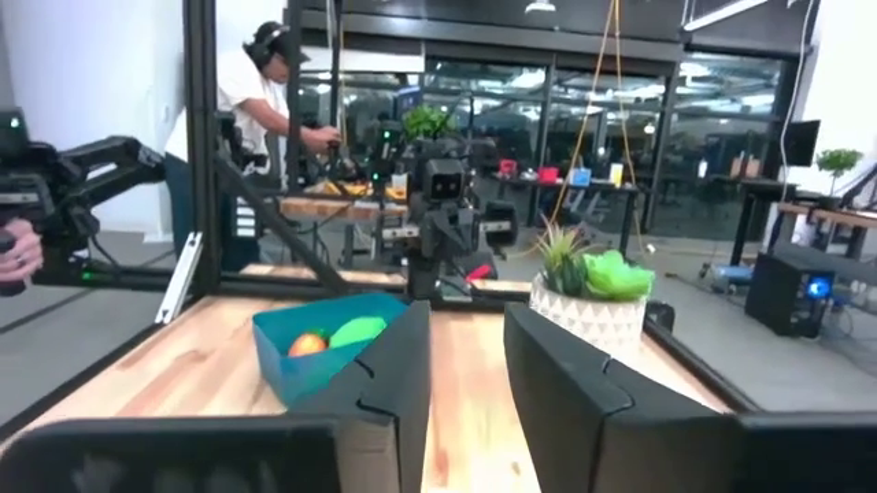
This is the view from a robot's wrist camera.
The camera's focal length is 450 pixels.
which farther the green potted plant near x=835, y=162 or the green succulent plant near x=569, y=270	green potted plant
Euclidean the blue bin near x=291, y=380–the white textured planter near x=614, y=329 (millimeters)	339
